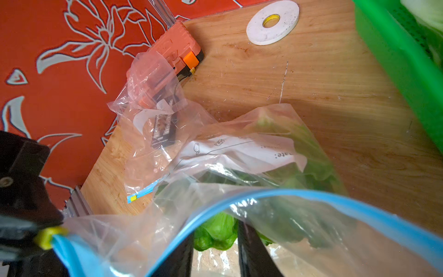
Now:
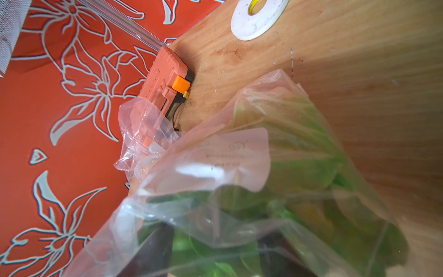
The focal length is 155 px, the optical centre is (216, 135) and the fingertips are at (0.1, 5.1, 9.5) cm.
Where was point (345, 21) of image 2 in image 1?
[323, 55]
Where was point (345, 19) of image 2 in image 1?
[323, 54]
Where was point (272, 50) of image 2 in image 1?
[274, 58]
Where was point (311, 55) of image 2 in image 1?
[298, 69]
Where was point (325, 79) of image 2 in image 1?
[304, 87]
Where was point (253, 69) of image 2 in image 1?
[257, 67]
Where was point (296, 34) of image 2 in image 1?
[292, 52]
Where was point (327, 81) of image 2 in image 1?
[305, 89]
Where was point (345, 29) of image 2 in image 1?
[322, 60]
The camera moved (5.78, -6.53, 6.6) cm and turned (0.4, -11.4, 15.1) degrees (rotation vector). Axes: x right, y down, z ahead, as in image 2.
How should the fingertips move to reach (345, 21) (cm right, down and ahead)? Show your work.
Match in image 1: (323, 55)
Lens distortion: small, but non-square pixels can throw off triangulation
Depth ~ 18.8 cm
Right of the camera ~ 15.7 cm
Down from the camera ~ -12.9 cm
From the fingertips = (right, down, depth) - fingertips = (15.7, -12.9, 18.8) - (0.1, 5.1, 9.5) = (15.6, -18.0, 9.3) cm
Is that point where the fingertips would close? no
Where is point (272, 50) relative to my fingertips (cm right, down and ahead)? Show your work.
Match in image 1: (274, 58)
Lens distortion: small, but non-square pixels can throw off triangulation
Depth ~ 25.4 cm
Right of the camera ~ 9.2 cm
Down from the camera ~ -12.8 cm
From the fingertips = (right, down, depth) - fingertips = (9.2, -12.8, 25.4) - (0.1, 5.1, 9.5) = (9.1, -17.9, 15.9) cm
Is that point where the fingertips would close? no
